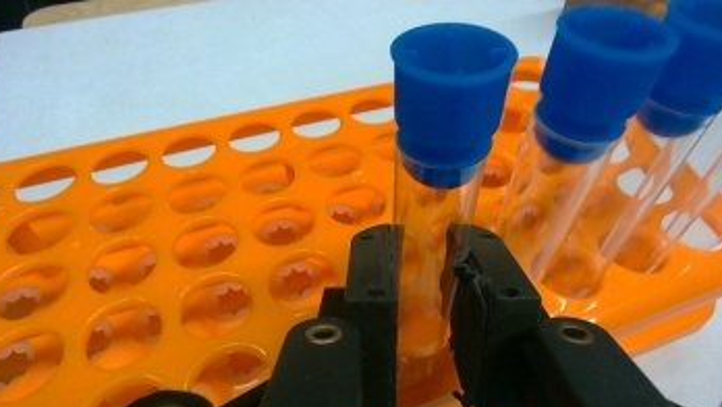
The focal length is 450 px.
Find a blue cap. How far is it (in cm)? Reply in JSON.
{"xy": [594, 46], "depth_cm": 5.1}
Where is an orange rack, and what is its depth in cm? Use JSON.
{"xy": [154, 243], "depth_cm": 12.8}
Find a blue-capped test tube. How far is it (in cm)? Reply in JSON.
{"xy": [571, 144], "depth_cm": 6.8}
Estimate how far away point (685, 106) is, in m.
0.075
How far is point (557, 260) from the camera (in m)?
0.110
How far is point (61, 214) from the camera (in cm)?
13.6
